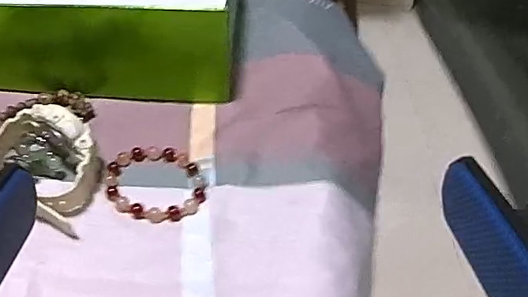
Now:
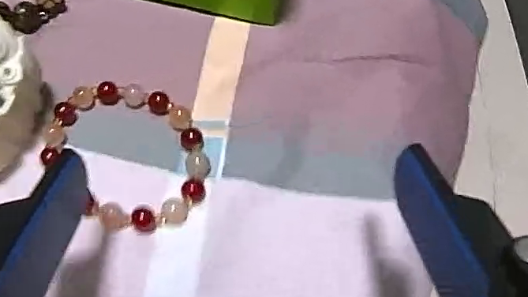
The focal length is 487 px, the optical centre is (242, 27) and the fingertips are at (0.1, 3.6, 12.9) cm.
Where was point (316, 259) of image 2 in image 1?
[279, 220]
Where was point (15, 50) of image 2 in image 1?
[85, 130]
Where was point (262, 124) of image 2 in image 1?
[233, 156]
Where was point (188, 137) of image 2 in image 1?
[190, 169]
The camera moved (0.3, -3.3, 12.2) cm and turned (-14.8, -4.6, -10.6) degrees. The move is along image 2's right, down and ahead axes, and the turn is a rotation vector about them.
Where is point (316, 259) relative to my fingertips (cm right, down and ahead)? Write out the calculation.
Same point in image 1: (279, 220)
Lens distortion: large, but it has little effect on this depth
Corrected for the turn = (279, 220) rotated by (14.8, 4.6, 10.6) degrees = (292, 93)
Shift in y = 93 - 259 = -166 px
Pixels from centre = 93 - 27 = 66 px
Depth = (focal length * move down - pixels from centre * move ahead) / shift = (487 * (-3.3) - 66 * 12.2) / (-166) = (-1607.1 - 805.2) / (-166) = -2412.3 / (-166) = 14.5 cm
Right of the camera ≈ 2.5 cm
Down from the camera ≈ 7.6 cm
From the fingertips = (right, down, depth) - fingertips = (2.5, 7.6, 14.5) - (0.1, 3.6, 12.9) = (2.4, 4.0, 1.6) cm
Would the fingertips close on that exact spot? no
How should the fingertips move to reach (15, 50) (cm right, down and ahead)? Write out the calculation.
Same point in image 1: (85, 130)
Lens distortion: large, but it has little effect on this depth
Corrected for the turn = (85, 130) rotated by (14.8, 4.6, 10.6) degrees = (125, -23)
Shift in x = 125 - 15 = 110 px
Pixels from centre = 125 - 242 = -117 px
Depth = (focal length * move right - pixels from centre * move ahead) / shift = (487 * 0.3 - (-117) * 12.2) / 110 = (146.1 - (-1427.4)) / 110 = 1573.5 / 110 = 14.3 cm
Right of the camera ≈ -7.2 cm
Down from the camera ≈ 0.8 cm
From the fingertips = (right, down, depth) - fingertips = (-7.2, 0.8, 14.3) - (0.1, 3.6, 12.9) = (-7.3, -2.8, 1.4) cm
Would the fingertips close on that exact spot? no
